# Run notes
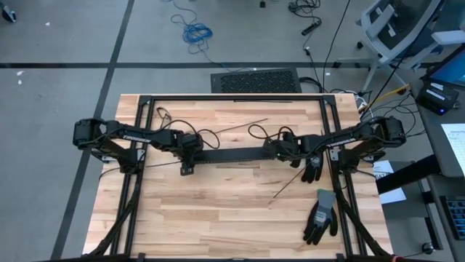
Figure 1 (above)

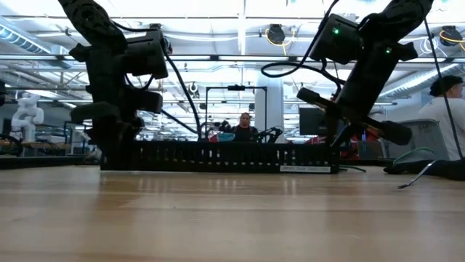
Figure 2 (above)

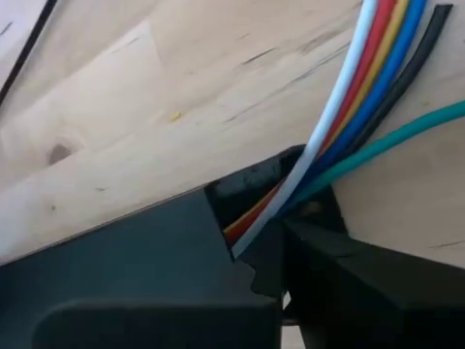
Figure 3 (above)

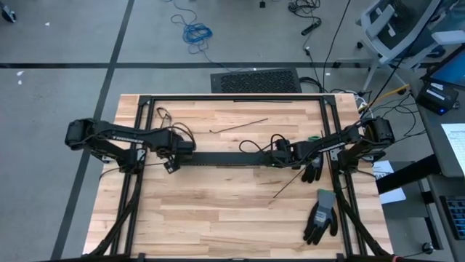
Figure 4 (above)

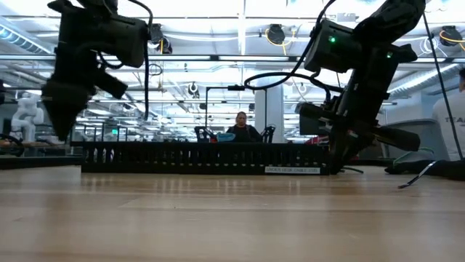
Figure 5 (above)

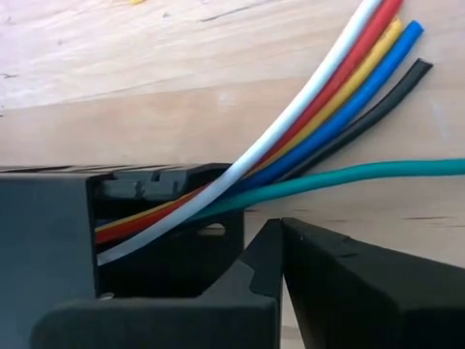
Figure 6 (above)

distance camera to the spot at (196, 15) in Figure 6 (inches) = 4.5
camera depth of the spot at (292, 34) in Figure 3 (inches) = 4.8
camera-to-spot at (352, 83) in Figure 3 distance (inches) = 4.3
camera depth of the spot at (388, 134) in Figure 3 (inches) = 4.3
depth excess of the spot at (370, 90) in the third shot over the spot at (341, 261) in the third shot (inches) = 1.9
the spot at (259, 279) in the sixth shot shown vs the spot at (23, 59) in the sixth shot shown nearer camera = spot at (259, 279) in the sixth shot shown
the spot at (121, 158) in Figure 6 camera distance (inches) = 5.2
